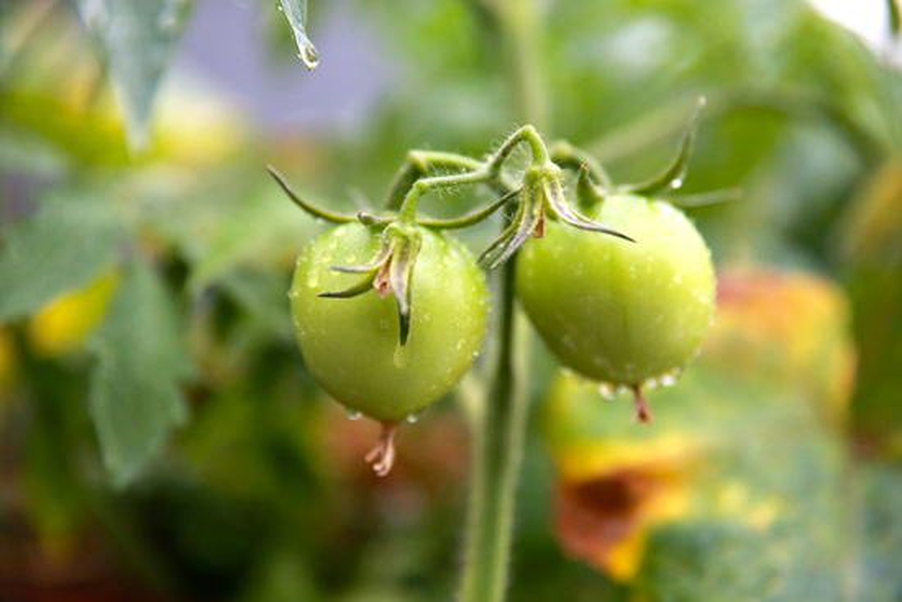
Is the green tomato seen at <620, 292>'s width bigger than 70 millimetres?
No.

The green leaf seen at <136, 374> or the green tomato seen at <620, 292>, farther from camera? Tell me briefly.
the green leaf

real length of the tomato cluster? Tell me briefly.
82 millimetres.

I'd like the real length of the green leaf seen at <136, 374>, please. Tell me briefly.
It comes to about 54 millimetres.

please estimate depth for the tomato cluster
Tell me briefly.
229 millimetres.

